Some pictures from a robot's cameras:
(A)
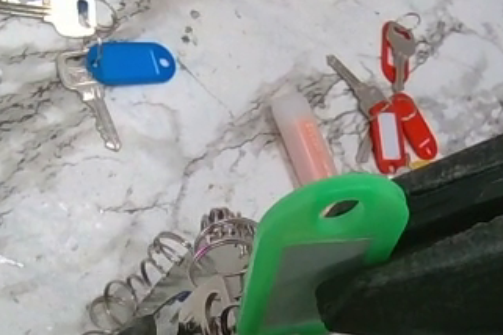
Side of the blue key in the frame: left.
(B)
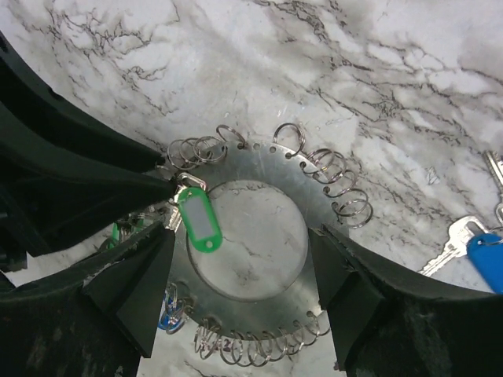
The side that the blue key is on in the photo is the right.
